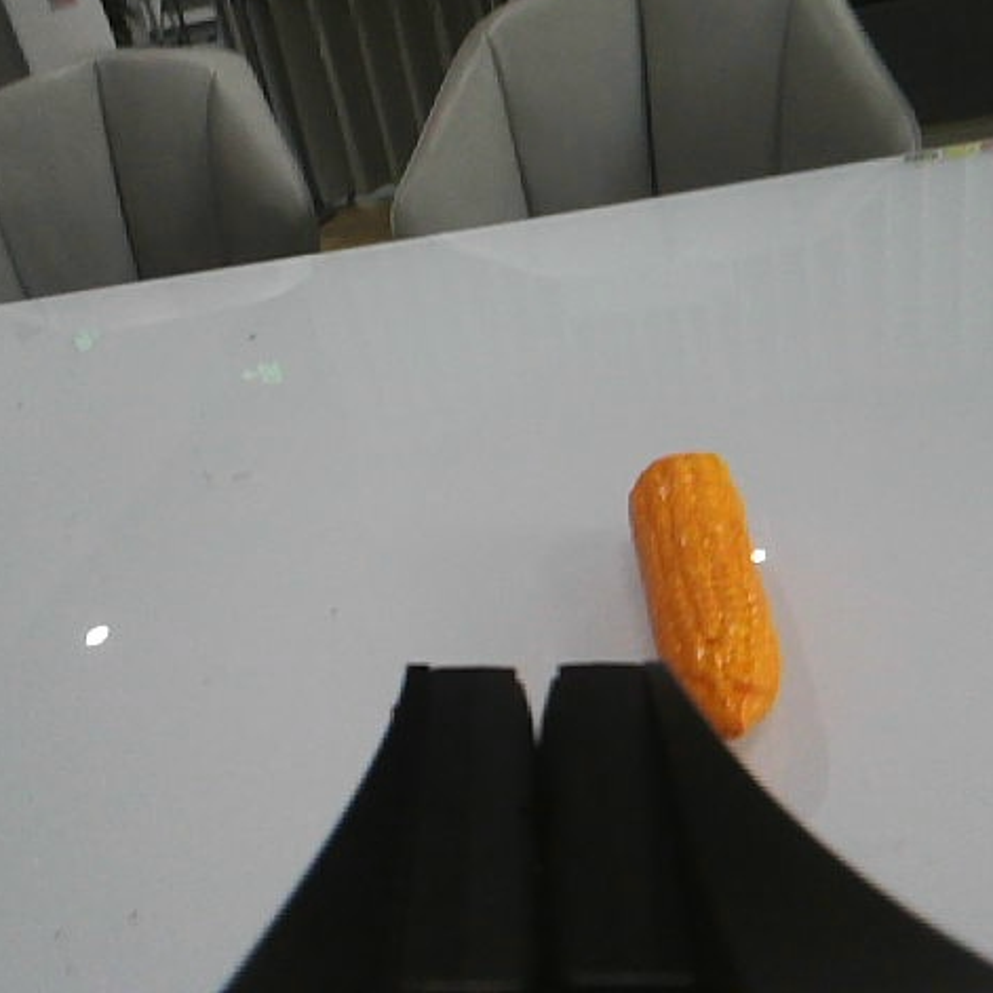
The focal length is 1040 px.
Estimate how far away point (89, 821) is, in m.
0.362
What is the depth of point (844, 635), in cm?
37.2
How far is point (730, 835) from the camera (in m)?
0.080
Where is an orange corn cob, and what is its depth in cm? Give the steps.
Location: (711, 622)
Edge pixels: (649, 610), (759, 581)
Size in the image = √((759 - 649)² + (610 - 581)²) = 114 px
Actual size ≈ 3.8 cm
Depth = focal length · actual size / size in the image = 1040 · 3.8 / 114 = 34.7 cm
